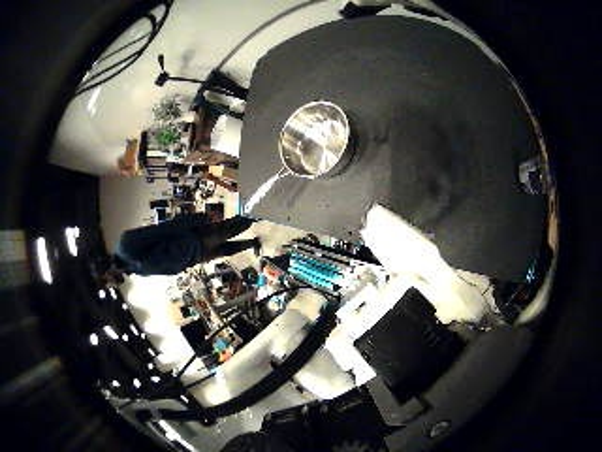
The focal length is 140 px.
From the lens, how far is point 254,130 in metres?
0.536

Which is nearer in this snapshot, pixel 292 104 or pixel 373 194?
pixel 373 194

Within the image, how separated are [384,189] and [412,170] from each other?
0.252 ft

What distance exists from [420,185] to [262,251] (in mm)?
2041

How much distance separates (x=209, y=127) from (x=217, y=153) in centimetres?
26.0

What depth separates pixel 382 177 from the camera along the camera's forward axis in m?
0.290

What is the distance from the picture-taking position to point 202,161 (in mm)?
1340

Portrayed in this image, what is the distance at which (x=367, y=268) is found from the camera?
431 millimetres

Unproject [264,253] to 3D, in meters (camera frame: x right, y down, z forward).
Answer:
(-0.485, 0.438, 2.042)

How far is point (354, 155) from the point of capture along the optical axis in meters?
0.321

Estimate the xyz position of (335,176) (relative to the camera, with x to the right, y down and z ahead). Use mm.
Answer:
(97, -120, 352)

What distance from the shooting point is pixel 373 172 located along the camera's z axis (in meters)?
0.301

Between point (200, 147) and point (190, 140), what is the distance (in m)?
0.124

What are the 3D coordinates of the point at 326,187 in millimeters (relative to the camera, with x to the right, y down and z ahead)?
(77, -96, 379)

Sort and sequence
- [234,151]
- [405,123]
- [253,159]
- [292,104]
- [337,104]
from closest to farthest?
1. [405,123]
2. [337,104]
3. [292,104]
4. [253,159]
5. [234,151]

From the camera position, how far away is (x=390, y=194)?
28.4 cm

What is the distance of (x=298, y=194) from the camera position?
1.438ft

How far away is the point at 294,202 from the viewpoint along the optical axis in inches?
17.74

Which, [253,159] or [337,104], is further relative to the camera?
[253,159]

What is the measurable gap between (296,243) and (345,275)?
0.767ft

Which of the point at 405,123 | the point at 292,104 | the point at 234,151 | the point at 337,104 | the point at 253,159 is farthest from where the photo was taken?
the point at 234,151

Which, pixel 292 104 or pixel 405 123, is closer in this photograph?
pixel 405 123

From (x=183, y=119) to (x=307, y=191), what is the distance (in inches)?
52.25
